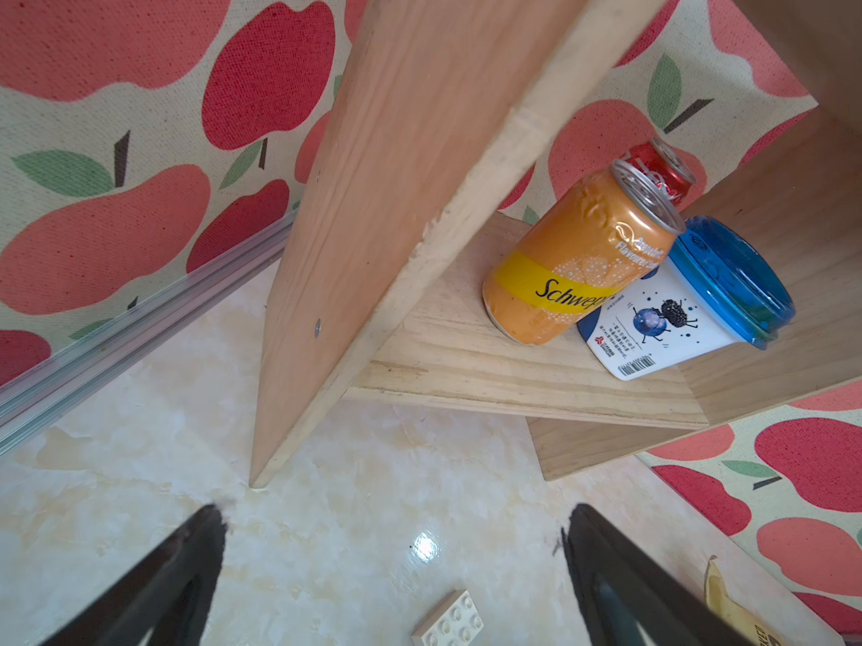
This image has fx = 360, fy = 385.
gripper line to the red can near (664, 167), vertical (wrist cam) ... up by 5.5 centimetres
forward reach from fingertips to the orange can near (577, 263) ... 14.0 centimetres
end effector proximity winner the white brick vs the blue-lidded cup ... the blue-lidded cup
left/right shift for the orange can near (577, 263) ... right by 10.5 centimetres
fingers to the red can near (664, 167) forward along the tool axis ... 26.9 centimetres
